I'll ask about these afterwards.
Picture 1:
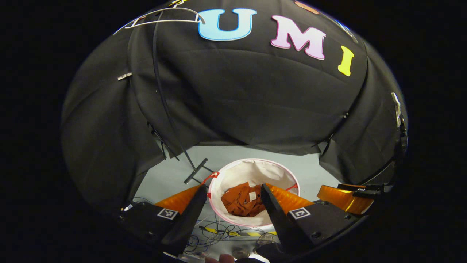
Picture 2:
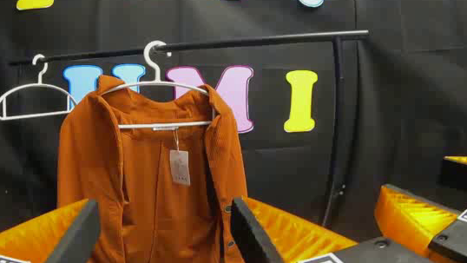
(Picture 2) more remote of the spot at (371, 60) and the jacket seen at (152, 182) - the spot at (371, 60)
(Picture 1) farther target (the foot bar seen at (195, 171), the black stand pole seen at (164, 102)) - the foot bar
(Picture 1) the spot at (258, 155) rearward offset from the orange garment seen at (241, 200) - 544 millimeters
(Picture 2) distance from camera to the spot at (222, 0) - 1057 millimeters
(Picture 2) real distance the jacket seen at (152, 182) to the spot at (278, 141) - 684 millimeters
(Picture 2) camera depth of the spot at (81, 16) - 908 millimeters
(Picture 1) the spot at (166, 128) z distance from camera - 848 millimeters
